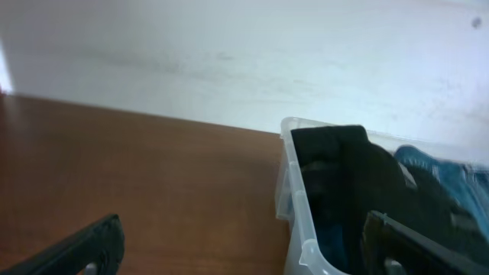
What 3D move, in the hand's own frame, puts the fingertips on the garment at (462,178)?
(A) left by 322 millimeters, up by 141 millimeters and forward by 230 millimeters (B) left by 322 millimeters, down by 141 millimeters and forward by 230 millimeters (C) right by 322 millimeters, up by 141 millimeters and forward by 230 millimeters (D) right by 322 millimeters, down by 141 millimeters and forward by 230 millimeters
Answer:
D
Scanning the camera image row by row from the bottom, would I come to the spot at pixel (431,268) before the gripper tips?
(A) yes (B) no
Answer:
A
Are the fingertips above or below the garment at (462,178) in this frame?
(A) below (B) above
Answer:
A
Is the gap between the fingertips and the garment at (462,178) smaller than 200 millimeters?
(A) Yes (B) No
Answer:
B
